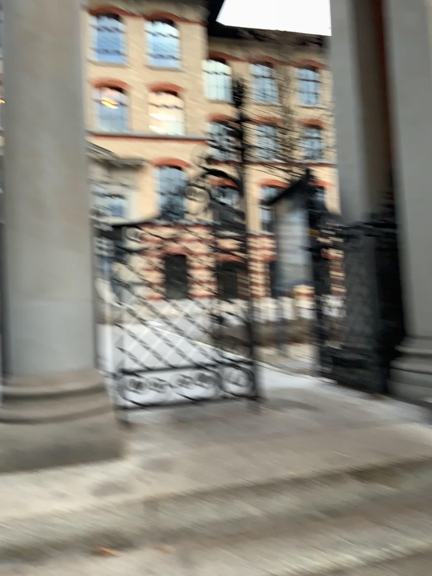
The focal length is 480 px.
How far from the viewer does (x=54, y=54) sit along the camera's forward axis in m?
2.11

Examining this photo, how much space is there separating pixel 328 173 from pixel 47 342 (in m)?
2.47

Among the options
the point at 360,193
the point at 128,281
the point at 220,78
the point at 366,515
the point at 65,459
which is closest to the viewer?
the point at 366,515

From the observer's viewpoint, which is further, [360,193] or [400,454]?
[360,193]

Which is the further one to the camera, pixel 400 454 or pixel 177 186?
pixel 177 186

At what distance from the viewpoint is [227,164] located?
285cm

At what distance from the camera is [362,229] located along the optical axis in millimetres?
3119

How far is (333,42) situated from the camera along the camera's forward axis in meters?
3.48

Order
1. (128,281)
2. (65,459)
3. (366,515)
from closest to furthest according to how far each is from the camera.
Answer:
(366,515)
(65,459)
(128,281)

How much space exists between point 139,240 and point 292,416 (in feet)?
4.14

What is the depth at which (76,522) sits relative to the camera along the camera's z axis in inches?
59.5

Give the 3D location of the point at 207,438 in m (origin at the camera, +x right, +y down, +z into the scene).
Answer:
(-0.04, 0.69, 2.12)

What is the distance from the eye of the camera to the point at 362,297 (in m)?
3.33

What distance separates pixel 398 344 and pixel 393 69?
1645 millimetres

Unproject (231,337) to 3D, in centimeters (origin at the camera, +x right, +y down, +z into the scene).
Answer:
(10, 32, 278)

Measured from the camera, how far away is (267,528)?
155 cm

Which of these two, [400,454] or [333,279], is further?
[333,279]

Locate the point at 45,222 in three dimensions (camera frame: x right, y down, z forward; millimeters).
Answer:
(-719, -249, 2029)

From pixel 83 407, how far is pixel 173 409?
28.2 inches

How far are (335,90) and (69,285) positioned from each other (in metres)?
2.53

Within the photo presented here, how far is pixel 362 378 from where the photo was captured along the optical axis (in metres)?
3.33

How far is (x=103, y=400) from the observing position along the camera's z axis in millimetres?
2066

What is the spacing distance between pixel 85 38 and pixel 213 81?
82 cm
